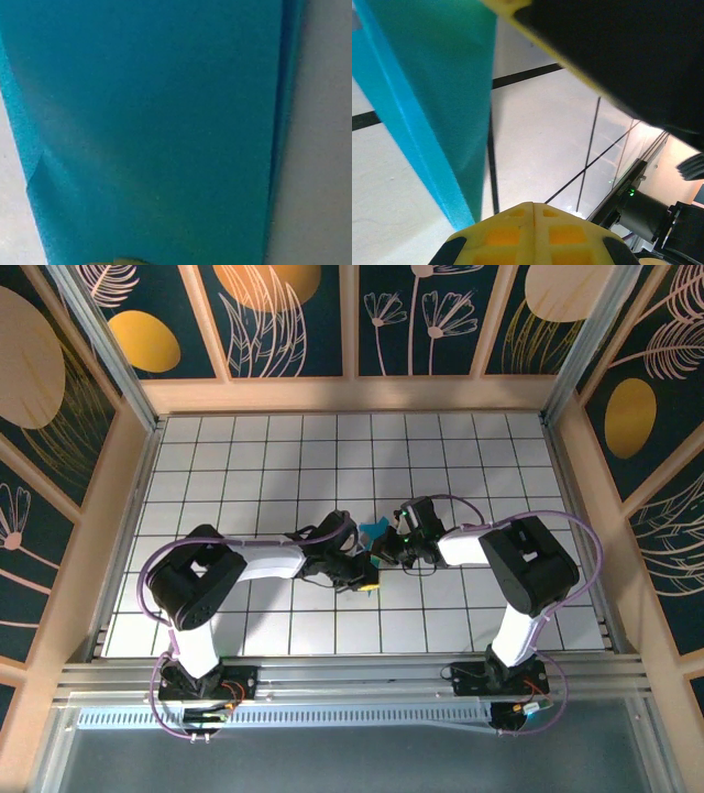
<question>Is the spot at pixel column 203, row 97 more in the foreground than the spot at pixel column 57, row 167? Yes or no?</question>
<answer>Yes</answer>
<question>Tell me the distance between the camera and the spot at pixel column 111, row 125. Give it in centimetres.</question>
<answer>8.1 centimeters</answer>
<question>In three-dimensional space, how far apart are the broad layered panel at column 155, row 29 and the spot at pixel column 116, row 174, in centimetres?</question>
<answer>2.7 centimeters</answer>
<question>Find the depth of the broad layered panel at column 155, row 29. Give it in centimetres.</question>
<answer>6.9 centimeters</answer>
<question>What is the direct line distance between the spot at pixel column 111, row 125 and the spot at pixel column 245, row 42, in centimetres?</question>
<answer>2.8 centimeters</answer>
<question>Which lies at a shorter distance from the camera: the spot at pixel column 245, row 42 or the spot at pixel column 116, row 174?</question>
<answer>The spot at pixel column 245, row 42</answer>
